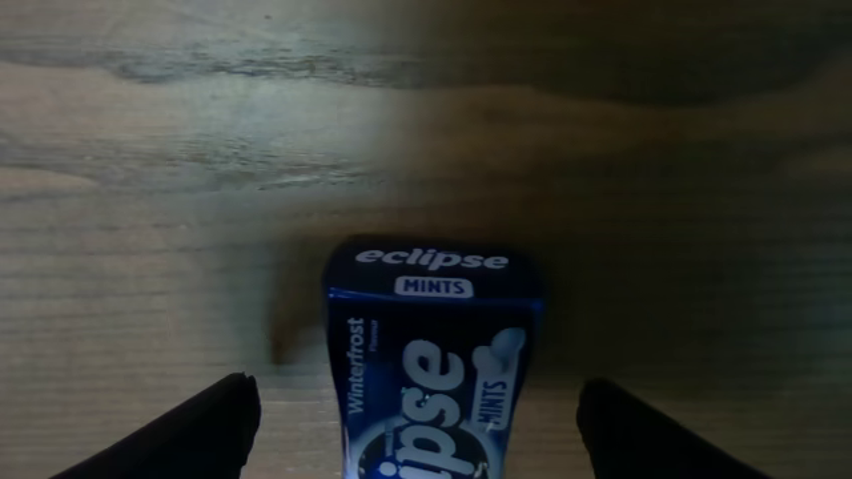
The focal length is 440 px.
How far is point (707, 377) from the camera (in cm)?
11.3
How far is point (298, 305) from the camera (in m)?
0.106
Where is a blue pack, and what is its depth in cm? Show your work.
Position in the image: (433, 301)
Edge pixels: (330, 357), (529, 357)
Apparent span = 529 - 330 = 199 px
Real span ≈ 3.8 cm
Distance = focal length * real span / apparent span = 440 * 3.8 / 199 = 8.4 cm
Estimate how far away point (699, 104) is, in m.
0.087
